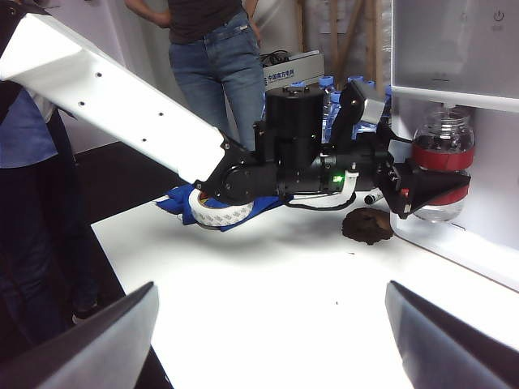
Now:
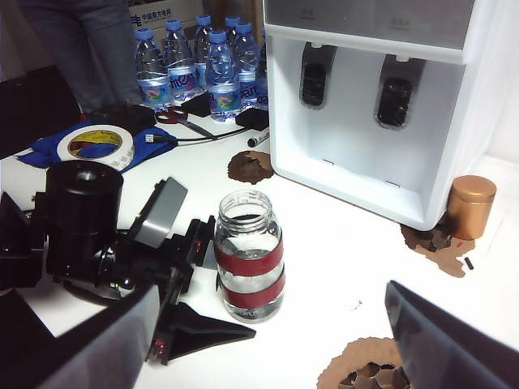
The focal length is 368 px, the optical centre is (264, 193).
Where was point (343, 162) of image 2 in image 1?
[477, 229]
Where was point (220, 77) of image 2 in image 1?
hidden
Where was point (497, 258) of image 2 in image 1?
out of view
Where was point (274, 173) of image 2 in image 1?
[393, 233]
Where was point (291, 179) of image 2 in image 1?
[412, 242]
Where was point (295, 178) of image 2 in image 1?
[418, 242]
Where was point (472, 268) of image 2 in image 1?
out of view
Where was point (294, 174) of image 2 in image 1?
[416, 237]
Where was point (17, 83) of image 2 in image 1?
hidden
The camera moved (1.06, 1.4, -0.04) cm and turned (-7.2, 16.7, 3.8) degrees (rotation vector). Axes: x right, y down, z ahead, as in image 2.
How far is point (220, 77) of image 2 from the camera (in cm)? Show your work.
In image 1: hidden, so can't triangulate
Depth ≈ 73.0 cm
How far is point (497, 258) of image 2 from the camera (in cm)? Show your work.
In image 1: out of view, so can't triangulate
Depth ≈ 44.2 cm
